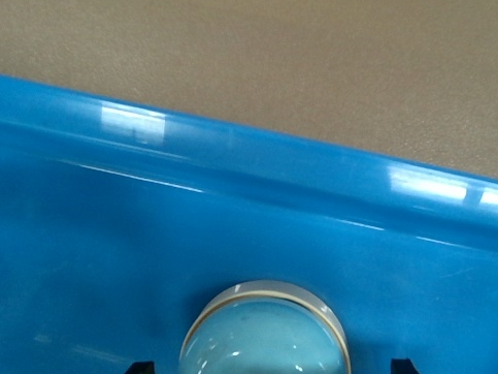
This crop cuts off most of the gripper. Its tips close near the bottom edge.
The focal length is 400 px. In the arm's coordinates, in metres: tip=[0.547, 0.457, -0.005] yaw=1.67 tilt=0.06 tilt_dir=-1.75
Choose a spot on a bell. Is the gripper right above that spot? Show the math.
Bell: at (264, 372)
Spot straight below the gripper: (273, 367)
Error right in the picture ≈ 0.003 m
Error up in the picture ≈ 0.018 m
Picture right, in the arm's axes = (cos(yaw), sin(yaw)) = (cos(1.67), sin(1.67)) = (-0.099, 0.995)
Picture up, in the arm's axes = (-sin(yaw), cos(yaw)) = (-0.995, -0.099)
Move = error right × picture right + error up × picture up = 0.003 × (-0.099, 0.995) + 0.018 × (-0.995, -0.099) = (-0.018, 0.001) m
New position = tip + move = (0.547, 0.457) + (-0.018, 0.001) = (0.529, 0.458) m
Distance to move = √((-0.018)² + 0.001²) = 0.018 m
Lined up (within 0.02 m)? 0.018 < 0.02, so yes
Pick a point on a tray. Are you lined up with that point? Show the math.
Tray: at (276, 179)
Spot straight below the gripper: (273, 367)
Error right in the picture ≈ 0.007 m
Error up in the picture ≈ 0.077 m
Picture right, in the arm's axes = (cos(yaw), sin(yaw)) = (cos(1.67), sin(1.67)) = (-0.099, 0.995)
Picture up, in the arm's axes = (-sin(yaw), cos(yaw)) = (-0.995, -0.099)
Move = error right × picture right + error up × picture up = 0.007 × (-0.099, 0.995) + 0.077 × (-0.995, -0.099) = (-0.077, -0.001) m
New position = tip + move = (0.547, 0.457) + (-0.077, -0.001) = (0.470, 0.456) m
Distance to move = √((-0.077)² + (-0.001)²) = 0.077 m
Lined up (within 0.02 m)? 0.077 ≥ 0.02, so no
